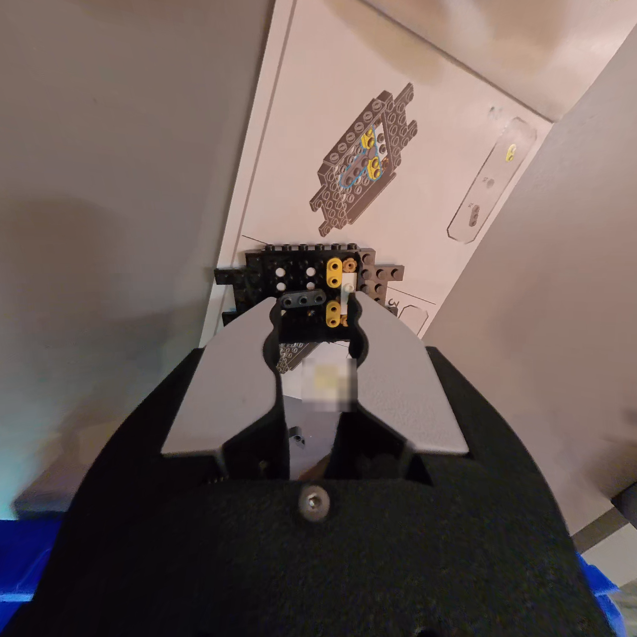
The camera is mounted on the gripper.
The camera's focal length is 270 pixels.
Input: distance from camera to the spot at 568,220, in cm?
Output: Close to 14.4 centimetres.
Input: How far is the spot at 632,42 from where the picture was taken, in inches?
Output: Approximately 4.4 inches.
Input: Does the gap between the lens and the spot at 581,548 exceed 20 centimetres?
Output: yes
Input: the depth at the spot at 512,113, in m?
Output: About 0.120 metres from the camera.
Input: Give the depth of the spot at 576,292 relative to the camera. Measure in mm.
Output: About 164 millimetres from the camera.
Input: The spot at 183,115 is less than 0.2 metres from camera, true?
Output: yes
